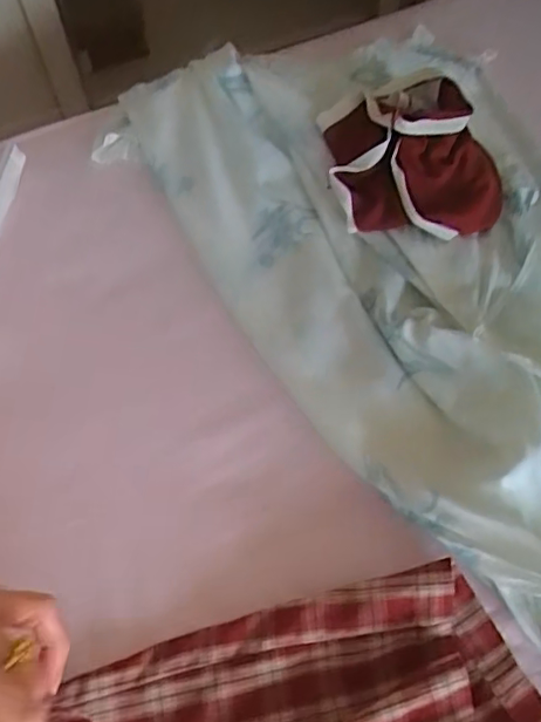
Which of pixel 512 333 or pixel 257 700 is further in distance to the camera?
pixel 512 333

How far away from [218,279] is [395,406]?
7.28 inches

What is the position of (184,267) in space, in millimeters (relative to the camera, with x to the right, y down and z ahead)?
(-76, -83, 589)

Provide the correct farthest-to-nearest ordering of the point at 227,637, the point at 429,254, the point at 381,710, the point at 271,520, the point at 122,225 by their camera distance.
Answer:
the point at 122,225
the point at 429,254
the point at 271,520
the point at 227,637
the point at 381,710

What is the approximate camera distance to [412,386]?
0.515 metres

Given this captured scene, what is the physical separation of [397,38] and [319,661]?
2.096 feet

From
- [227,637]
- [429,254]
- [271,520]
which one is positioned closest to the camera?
[227,637]

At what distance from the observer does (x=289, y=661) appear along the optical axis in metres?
0.430

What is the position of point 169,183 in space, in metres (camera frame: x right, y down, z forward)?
(-0.100, -0.175, 0.654)

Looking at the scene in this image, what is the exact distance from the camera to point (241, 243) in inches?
23.65

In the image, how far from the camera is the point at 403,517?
1.539 ft

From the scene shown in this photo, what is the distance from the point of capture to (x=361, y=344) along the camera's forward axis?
0.542m

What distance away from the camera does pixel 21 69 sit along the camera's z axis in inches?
42.17

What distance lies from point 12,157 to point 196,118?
0.183 metres

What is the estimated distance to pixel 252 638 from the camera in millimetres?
436

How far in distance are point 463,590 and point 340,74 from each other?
522 millimetres

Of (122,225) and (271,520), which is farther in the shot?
(122,225)

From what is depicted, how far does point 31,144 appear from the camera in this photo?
70.6 cm

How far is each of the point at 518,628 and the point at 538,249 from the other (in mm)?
303

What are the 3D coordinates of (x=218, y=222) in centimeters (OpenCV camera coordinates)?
(-4.8, -12.7, 60.6)

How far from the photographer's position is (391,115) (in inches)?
22.88

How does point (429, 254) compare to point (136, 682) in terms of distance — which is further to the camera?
point (429, 254)

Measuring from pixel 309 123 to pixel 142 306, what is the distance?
9.74 inches
